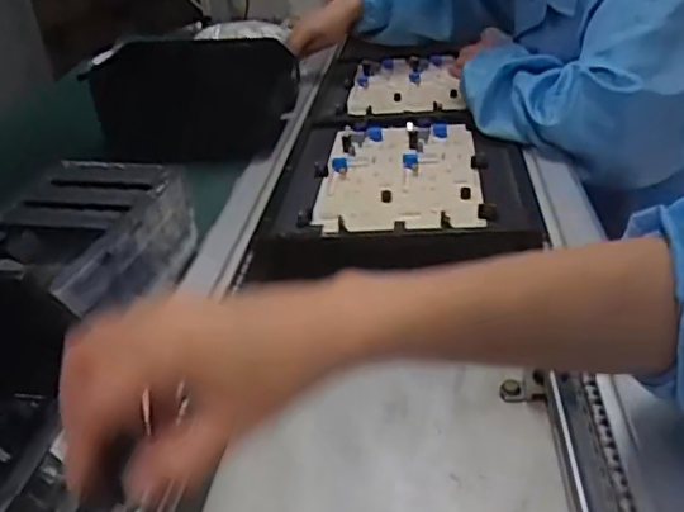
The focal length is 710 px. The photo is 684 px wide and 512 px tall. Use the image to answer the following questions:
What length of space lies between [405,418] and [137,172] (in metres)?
0.318

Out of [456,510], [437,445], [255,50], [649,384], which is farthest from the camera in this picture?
[255,50]

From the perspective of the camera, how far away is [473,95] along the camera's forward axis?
2.789 feet

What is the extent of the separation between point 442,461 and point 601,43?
1.468 ft

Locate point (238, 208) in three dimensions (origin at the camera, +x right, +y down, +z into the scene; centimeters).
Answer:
(-11.7, -5.4, 80.0)

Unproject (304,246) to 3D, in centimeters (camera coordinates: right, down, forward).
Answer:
(-3.6, -0.9, 67.3)

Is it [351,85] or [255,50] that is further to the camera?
[351,85]

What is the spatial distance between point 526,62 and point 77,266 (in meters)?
0.565

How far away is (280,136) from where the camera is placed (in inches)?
38.61

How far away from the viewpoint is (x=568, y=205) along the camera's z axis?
0.726m

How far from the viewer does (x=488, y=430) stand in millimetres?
582

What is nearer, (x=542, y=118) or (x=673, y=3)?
(x=673, y=3)

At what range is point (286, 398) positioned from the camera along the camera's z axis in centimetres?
31.3

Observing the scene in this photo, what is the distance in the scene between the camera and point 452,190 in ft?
2.431

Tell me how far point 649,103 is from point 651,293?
42.3 cm

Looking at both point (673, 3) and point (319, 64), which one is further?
point (319, 64)

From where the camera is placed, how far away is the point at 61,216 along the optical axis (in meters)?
0.557

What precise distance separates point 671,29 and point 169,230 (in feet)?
1.726

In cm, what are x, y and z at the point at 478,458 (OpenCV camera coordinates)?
(10.8, 16.0, 55.9)

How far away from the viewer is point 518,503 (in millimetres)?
522

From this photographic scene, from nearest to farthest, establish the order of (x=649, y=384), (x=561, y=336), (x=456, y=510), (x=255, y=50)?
(x=561, y=336) → (x=649, y=384) → (x=456, y=510) → (x=255, y=50)

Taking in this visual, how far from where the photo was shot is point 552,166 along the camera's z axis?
29.94 inches

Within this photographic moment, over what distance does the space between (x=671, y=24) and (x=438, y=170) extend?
10.73 inches
